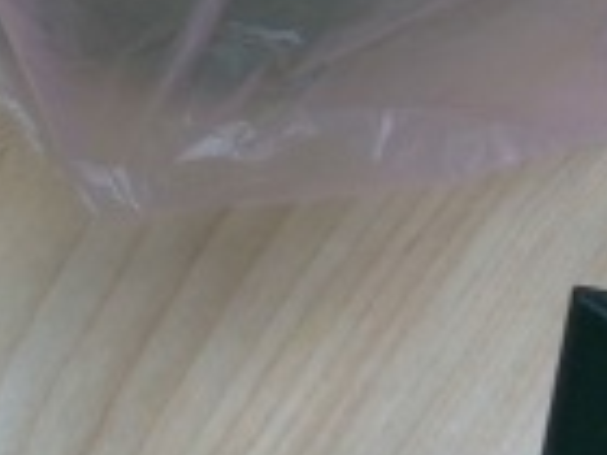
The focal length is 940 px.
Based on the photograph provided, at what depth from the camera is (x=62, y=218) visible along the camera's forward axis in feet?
0.56

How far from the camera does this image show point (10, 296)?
16.0 centimetres

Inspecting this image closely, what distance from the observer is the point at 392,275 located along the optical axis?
17.9 cm

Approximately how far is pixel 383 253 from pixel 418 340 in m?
0.02

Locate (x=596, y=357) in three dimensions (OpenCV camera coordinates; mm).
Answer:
(25, 12, 87)

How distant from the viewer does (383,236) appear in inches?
7.24

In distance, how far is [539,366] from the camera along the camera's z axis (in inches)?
6.80

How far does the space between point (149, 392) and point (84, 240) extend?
0.110 feet

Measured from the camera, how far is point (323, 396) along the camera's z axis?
16.0 cm

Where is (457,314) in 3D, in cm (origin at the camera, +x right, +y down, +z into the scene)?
(2.7, 1.6, 17.6)

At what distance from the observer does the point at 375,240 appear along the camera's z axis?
0.18 metres

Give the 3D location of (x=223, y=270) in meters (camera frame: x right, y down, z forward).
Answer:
(-0.015, 0.008, 0.172)

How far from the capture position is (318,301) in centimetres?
17.2

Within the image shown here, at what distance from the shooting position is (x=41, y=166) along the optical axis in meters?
0.18

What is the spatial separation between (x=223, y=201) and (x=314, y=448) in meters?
0.05
